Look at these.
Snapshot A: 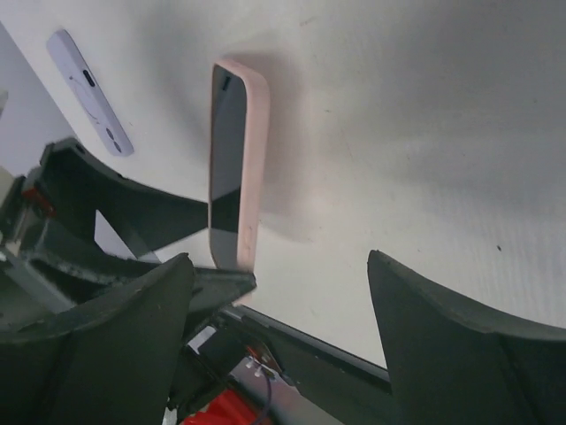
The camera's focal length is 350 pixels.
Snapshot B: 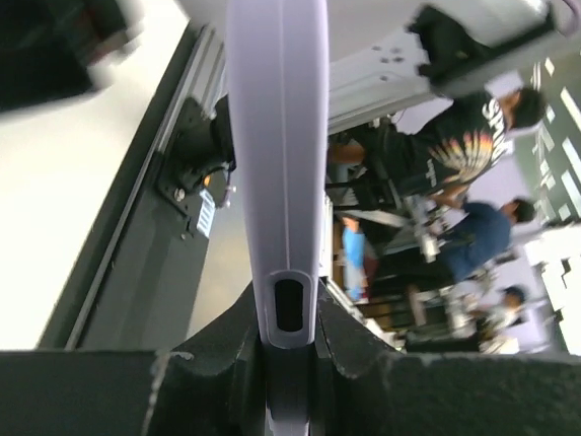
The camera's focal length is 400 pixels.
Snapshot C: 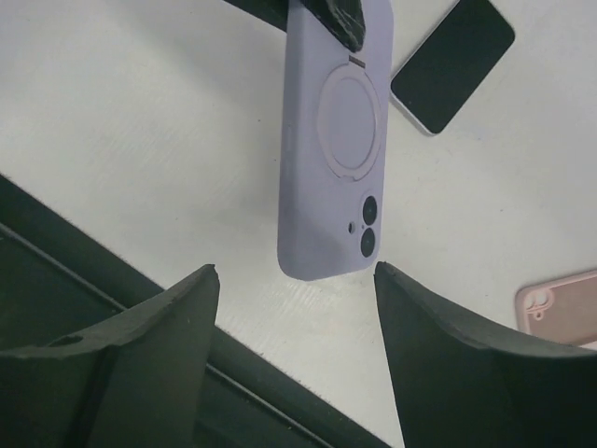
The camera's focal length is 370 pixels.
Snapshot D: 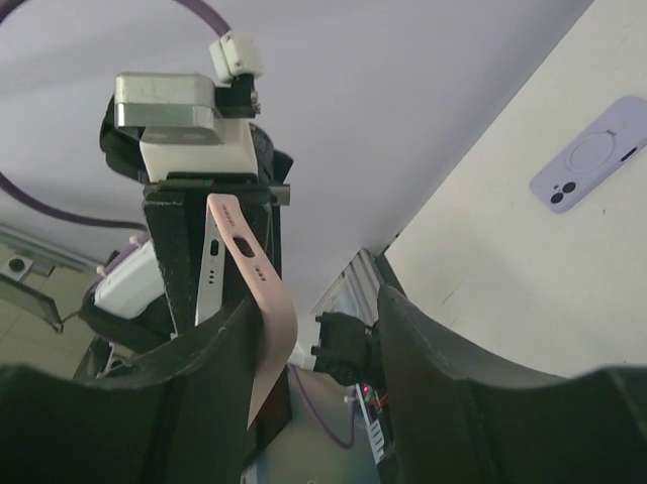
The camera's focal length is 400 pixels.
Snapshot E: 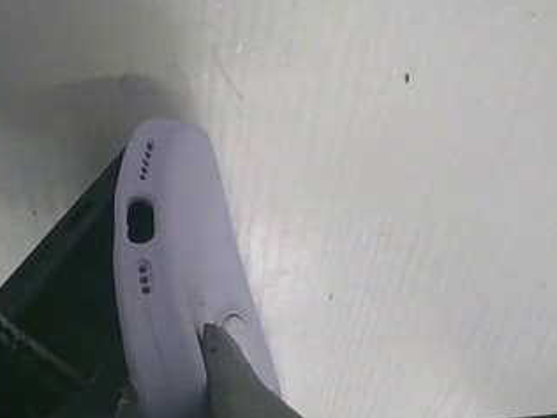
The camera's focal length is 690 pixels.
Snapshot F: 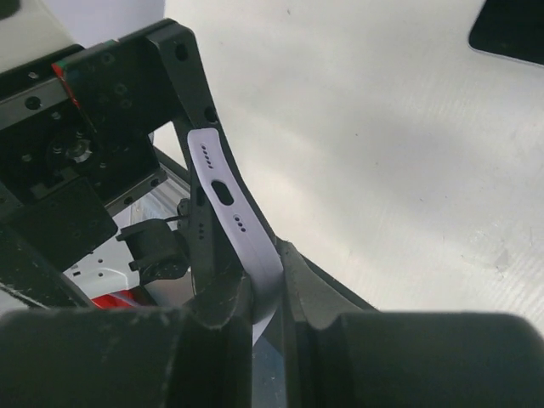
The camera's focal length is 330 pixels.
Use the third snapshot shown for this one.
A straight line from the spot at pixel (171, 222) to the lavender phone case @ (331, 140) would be 19.3cm long.
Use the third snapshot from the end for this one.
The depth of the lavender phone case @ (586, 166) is 46.4cm.
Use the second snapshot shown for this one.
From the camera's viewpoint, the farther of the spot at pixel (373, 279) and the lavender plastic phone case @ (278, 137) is the spot at pixel (373, 279).
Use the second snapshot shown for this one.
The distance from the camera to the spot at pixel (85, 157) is 42.4cm.
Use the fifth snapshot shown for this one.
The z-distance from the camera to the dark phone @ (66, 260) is 13.2cm.
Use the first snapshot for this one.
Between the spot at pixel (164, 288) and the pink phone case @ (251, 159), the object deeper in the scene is the pink phone case @ (251, 159).
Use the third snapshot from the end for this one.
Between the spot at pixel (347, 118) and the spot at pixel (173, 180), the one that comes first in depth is the spot at pixel (173, 180).
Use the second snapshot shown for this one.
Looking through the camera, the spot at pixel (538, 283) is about 421.4cm away.
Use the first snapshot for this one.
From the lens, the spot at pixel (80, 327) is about 7.2cm away.
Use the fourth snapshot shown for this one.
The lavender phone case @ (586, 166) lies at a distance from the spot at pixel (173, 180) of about 47.1cm.
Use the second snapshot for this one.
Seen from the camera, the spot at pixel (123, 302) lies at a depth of 41.8cm.
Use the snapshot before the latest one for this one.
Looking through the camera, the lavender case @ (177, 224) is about 13.0cm away.
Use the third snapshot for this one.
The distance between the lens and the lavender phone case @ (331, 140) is 17.2cm.
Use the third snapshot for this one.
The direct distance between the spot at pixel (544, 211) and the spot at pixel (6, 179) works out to 50.4cm.
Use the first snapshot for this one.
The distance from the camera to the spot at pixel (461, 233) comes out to 16.6cm.
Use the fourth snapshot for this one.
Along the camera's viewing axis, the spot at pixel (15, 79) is 60.1cm out.
